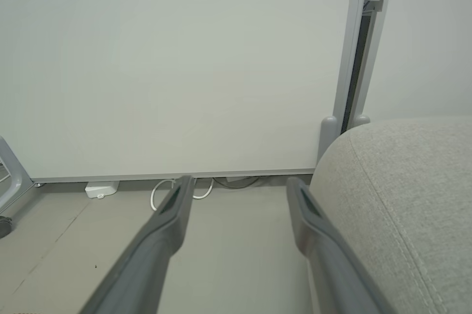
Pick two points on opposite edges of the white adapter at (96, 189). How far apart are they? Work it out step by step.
Actual size ≈ 9.9 cm
Opposite edges: (85, 190), (117, 189)
Apparent size = √((117 − 85)² + (190 − 189)²) = 32 px
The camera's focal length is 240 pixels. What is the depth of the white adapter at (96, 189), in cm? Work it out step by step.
Depth = focal length × actual size ÷ apparent size = 240 × 9.9 ÷ 32 = 74.2 cm
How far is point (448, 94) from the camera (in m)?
0.553
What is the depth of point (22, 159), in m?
0.717
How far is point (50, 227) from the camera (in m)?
0.683
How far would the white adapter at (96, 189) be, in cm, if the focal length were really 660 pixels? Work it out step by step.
Depth = focal length × actual size ÷ apparent size = 660 × 9.9 ÷ 32 = 204.2 cm
